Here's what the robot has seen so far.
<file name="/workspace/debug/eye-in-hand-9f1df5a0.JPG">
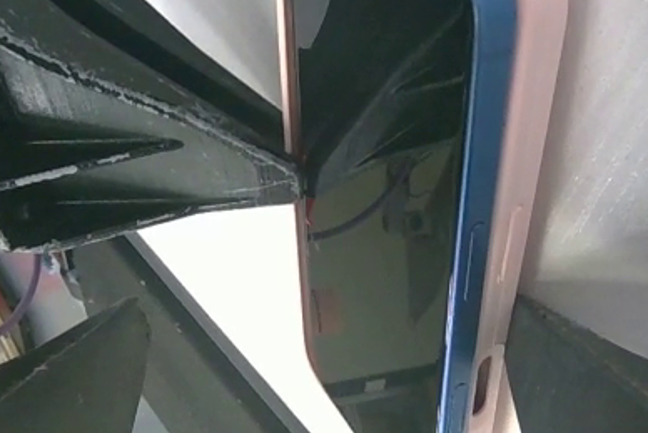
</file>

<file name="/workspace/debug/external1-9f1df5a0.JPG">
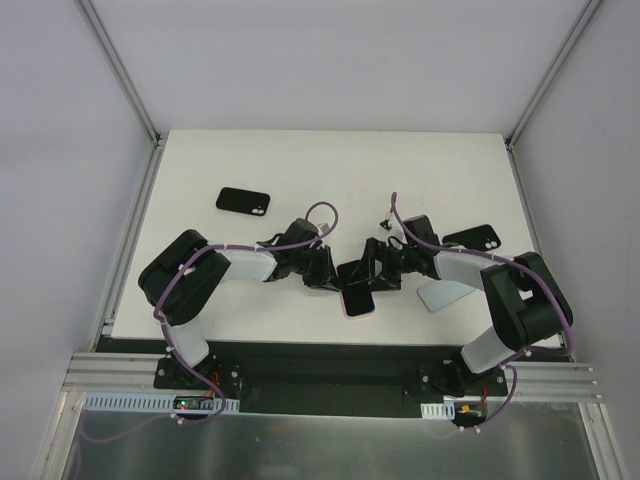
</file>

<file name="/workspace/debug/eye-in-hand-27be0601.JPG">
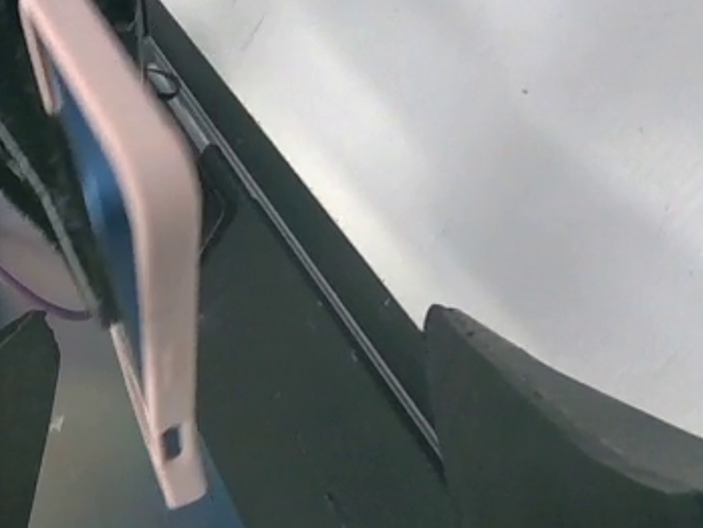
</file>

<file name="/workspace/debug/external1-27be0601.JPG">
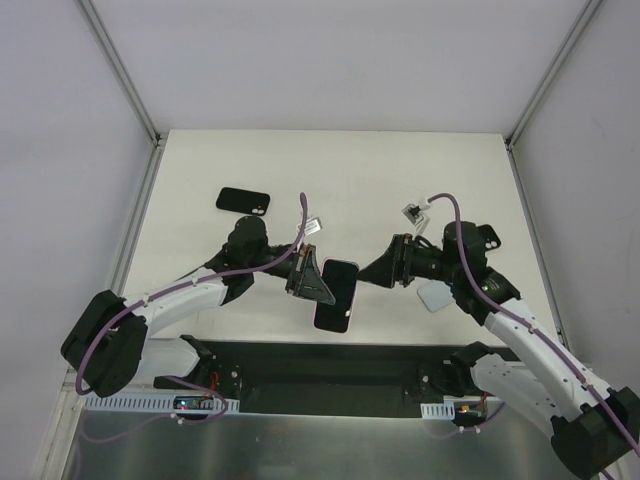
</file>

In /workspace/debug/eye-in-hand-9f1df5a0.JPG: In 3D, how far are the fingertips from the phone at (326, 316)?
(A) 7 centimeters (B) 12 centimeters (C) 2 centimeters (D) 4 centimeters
D
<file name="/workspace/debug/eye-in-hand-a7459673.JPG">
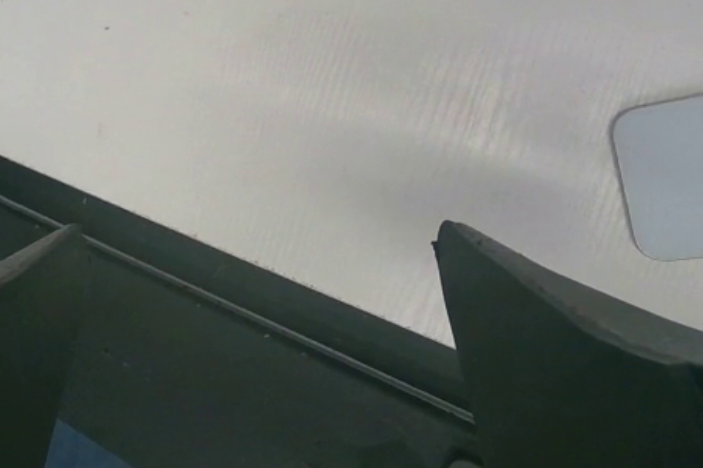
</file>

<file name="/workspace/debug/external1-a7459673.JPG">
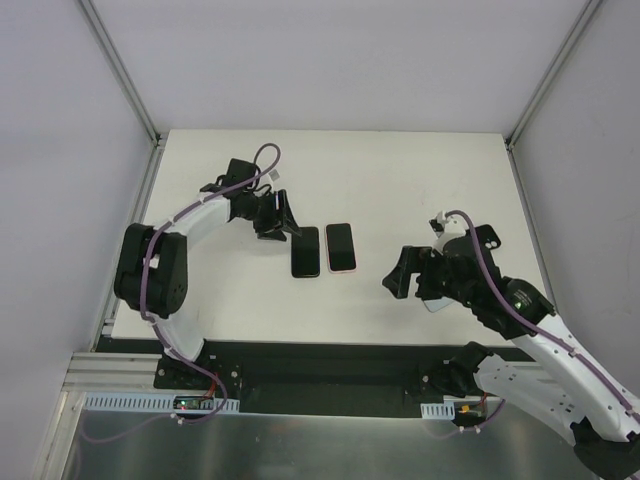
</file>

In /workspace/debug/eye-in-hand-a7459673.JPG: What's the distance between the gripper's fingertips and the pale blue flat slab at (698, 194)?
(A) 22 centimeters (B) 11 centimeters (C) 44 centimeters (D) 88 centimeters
A
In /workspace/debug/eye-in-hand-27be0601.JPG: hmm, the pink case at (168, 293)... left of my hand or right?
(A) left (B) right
A
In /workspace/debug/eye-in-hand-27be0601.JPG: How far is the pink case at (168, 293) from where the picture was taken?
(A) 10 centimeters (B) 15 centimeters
B
